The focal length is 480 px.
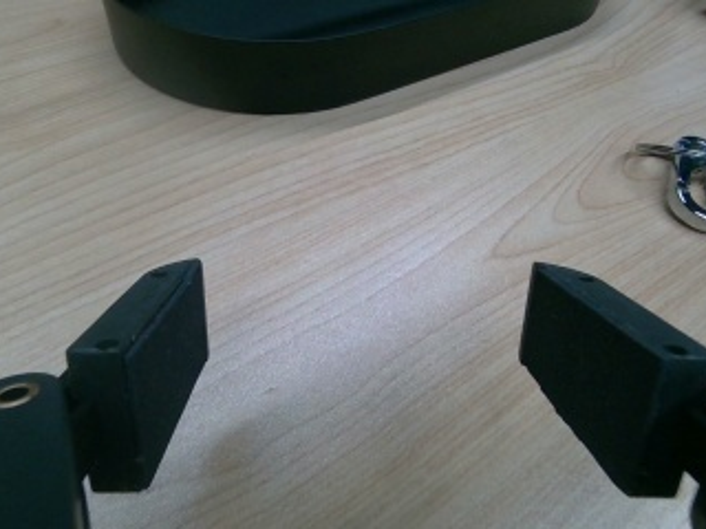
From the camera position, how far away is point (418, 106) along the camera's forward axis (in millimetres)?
209

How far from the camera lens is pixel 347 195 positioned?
0.17 meters

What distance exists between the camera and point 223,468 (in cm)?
11.0

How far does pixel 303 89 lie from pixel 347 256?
0.258 ft

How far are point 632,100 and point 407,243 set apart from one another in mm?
148

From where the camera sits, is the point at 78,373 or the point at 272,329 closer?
the point at 78,373

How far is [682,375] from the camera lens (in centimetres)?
6.7

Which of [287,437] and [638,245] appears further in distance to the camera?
[638,245]

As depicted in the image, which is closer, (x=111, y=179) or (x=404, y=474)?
(x=404, y=474)

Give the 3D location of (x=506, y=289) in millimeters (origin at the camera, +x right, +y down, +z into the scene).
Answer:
(47, 8, 152)

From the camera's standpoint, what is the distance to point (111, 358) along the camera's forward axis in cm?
6.3

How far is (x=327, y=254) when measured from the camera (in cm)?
15.3

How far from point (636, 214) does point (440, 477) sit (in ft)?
0.41

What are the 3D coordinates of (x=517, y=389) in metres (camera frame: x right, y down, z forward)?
(0.044, 0.033, 0.131)

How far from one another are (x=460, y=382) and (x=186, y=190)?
0.11 metres

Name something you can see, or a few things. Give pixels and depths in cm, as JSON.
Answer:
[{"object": "metal clasp", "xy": [698, 188], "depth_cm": 19.2}]

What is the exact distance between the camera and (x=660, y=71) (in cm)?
24.9

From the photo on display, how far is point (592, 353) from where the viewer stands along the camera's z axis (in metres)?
0.08
